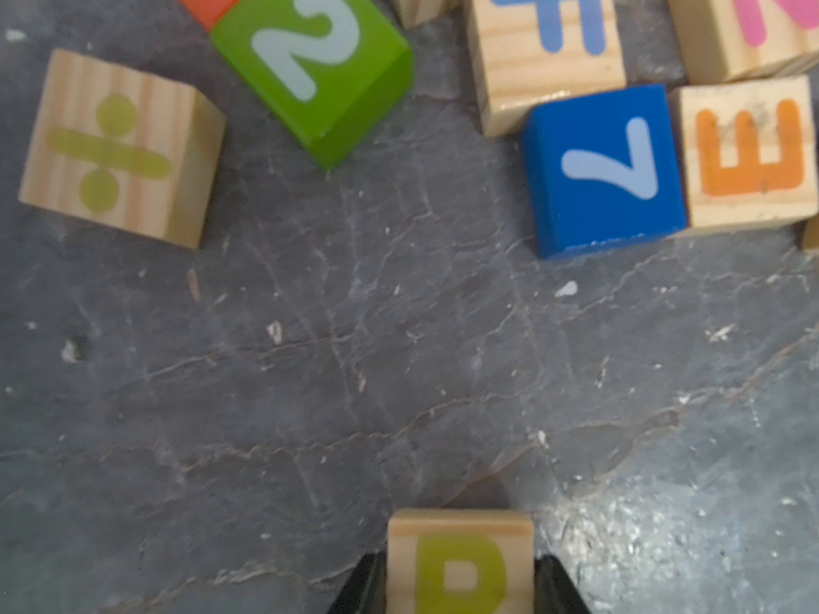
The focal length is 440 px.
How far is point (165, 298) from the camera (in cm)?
10.3
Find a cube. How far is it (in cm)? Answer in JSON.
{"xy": [600, 152], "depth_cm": 9.4}
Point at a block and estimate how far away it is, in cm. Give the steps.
Location: (130, 130)
Endpoints: (105, 224), (146, 73)
Size in the image = √((146 − 105)² + (224 − 73)²) = 156 px
Real size ≈ 3.0 cm
Depth = focal length × real size ÷ size in the image = 440 × 3.0 ÷ 156 = 8.5 cm
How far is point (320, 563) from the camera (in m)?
0.105
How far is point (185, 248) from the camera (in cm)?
10.3
